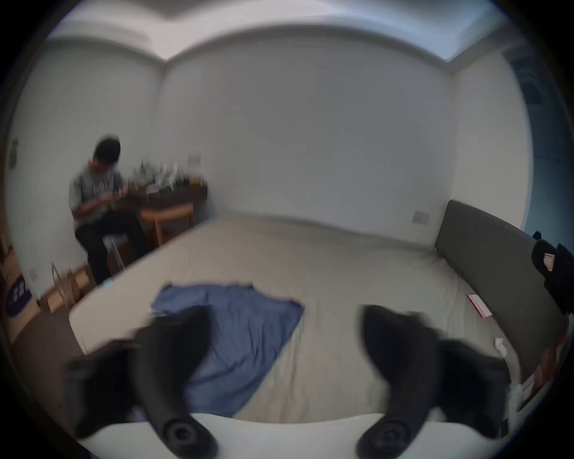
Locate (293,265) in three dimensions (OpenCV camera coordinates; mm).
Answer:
(29, 173, 822)

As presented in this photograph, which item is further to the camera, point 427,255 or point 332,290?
point 427,255

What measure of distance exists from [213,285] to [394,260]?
3.458ft

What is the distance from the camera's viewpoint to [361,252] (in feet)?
3.35

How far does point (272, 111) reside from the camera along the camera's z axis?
3.846ft

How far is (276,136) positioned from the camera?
4.076 feet

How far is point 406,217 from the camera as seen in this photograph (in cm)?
123.6

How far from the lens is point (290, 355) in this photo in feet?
1.28

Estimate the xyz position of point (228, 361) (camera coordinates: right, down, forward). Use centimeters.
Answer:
(-15.7, 34.9, 34.6)

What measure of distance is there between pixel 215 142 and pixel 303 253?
1273 mm

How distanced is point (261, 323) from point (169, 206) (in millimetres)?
1127

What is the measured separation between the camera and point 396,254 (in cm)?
104.9

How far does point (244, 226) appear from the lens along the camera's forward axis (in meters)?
1.21

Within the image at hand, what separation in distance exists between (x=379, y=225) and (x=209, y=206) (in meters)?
1.61

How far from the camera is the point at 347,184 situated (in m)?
1.26

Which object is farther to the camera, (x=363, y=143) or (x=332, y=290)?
(x=363, y=143)

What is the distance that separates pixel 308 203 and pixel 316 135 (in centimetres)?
55.1

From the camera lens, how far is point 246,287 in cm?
63.3

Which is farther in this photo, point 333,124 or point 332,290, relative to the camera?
point 333,124

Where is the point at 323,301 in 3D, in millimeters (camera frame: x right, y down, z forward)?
(140, 277, 610)

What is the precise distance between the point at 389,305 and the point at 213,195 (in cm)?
164.0
